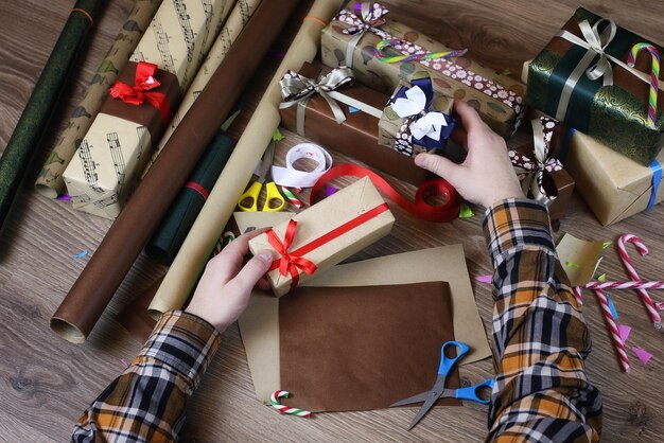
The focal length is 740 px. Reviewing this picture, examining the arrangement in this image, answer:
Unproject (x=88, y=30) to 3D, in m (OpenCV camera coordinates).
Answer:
(-0.50, -0.39, 1.52)

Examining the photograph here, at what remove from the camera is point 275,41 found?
4.95 ft

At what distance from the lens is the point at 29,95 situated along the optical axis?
1.48m

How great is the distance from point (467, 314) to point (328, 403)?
0.91 feet

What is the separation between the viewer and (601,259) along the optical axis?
129cm

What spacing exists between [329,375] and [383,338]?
108mm

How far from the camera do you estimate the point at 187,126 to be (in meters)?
1.34

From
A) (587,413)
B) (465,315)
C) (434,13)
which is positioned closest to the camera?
(587,413)

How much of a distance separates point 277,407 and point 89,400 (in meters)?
0.31

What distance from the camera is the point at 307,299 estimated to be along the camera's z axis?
1.25 metres

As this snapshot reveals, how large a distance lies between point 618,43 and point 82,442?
1.06 m

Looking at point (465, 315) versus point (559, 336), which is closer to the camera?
point (559, 336)

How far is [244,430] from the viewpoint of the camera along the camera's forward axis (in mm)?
1165

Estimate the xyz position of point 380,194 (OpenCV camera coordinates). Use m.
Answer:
(0.09, -0.05, 1.33)

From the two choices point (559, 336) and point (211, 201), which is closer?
point (559, 336)

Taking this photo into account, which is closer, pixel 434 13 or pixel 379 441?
pixel 379 441

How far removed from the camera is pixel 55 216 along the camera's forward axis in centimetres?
137

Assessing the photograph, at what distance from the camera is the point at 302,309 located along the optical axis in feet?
4.09

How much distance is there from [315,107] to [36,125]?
0.53m

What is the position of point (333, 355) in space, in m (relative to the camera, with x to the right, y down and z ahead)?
(0.00, 0.22, 1.21)

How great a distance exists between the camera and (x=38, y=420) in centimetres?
119

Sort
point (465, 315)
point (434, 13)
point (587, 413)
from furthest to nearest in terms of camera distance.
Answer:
point (434, 13)
point (465, 315)
point (587, 413)

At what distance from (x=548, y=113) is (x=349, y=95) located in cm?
35
